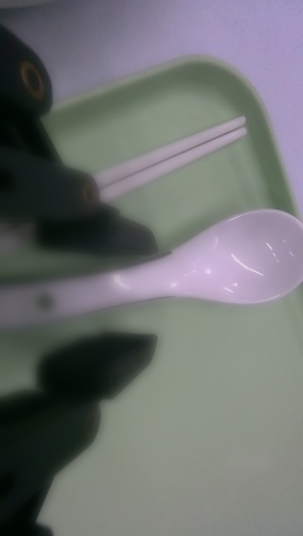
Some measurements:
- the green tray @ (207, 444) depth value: 14.5 cm
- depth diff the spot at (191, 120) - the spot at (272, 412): -4.2 cm
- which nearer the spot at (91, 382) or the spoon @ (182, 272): The spot at (91, 382)
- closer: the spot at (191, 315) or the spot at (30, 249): The spot at (30, 249)
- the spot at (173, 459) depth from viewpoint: 13.7 cm
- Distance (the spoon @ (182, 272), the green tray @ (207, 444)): 9.7 cm
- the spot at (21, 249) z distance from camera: 10.0 cm
